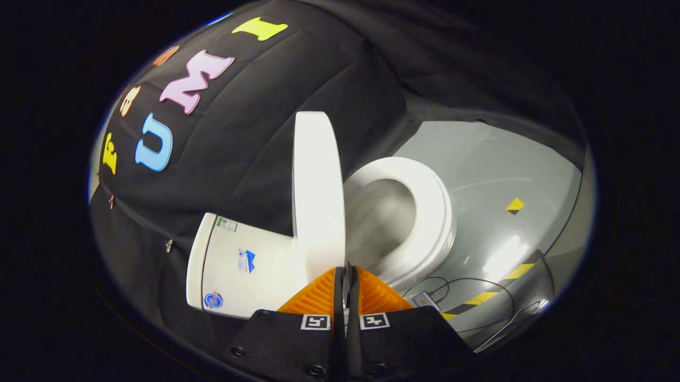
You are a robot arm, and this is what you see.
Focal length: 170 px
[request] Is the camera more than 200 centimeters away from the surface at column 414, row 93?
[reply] No
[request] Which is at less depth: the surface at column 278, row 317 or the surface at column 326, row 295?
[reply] The surface at column 278, row 317 sits closer.
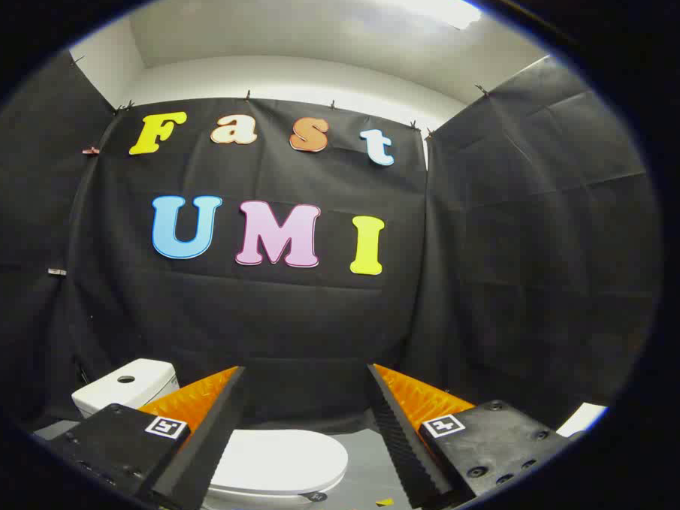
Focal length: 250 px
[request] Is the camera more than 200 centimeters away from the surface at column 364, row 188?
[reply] No
